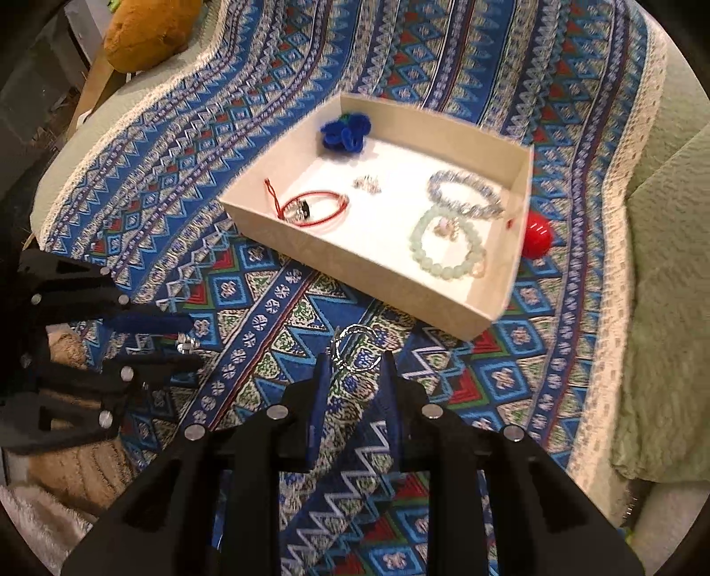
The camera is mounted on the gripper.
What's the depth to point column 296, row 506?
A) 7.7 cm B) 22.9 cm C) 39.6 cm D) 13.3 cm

D) 13.3 cm

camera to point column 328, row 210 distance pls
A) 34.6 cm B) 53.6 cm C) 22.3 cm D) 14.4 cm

C) 22.3 cm

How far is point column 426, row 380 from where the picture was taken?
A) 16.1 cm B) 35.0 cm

A) 16.1 cm

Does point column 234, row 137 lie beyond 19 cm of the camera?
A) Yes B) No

A) Yes

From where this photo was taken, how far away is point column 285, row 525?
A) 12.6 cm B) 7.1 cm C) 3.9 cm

A) 12.6 cm

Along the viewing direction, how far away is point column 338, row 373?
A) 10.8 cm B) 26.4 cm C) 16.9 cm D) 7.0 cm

C) 16.9 cm

